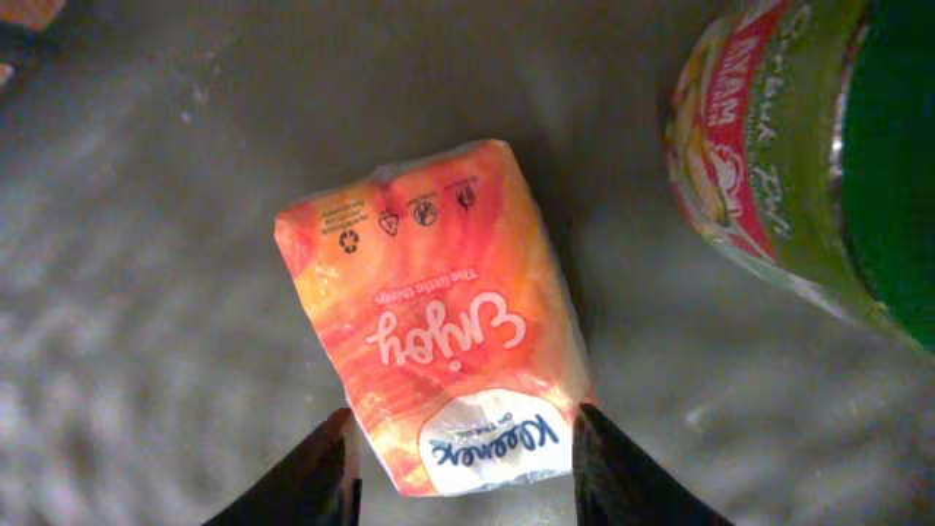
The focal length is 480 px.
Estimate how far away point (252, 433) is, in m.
0.138
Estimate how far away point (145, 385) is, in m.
0.138
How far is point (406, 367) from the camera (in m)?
0.093
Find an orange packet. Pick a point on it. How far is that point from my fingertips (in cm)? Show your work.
Where the fingertips would meet: pixel (464, 431), depth ≈ 9.5 cm
Orange packet: pixel (417, 249), depth ≈ 8.9 cm
Ahead = object depth - fingertip depth = 8.9 - 9.5 = -0.6 cm
Right of the fingertips ≈ -0.9 cm
Down from the fingertips ≈ -3.6 cm
Straight-line distance = √(ahead² + right² + down²) = √((-0.6)² + (-0.9)² + (-3.6)²) = 3.8 cm
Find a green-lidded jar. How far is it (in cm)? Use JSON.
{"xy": [799, 130], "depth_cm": 5.8}
